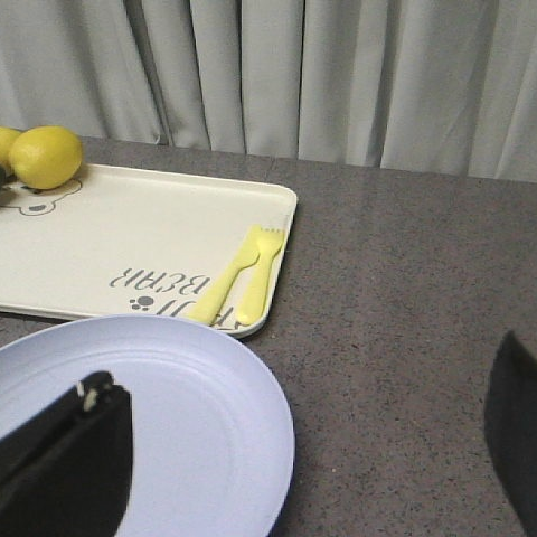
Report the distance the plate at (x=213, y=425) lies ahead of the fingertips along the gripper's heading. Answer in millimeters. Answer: The along-axis distance from the fingertips to the plate at (x=213, y=425) works out to 202mm.
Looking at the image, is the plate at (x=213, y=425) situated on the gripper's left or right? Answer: The lateral correction needed for the plate at (x=213, y=425) is to the left.
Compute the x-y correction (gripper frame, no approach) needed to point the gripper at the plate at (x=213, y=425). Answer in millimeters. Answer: The in-plane displacement from the gripper axis to the plate at (x=213, y=425) amounts to 57mm left and 160mm down.
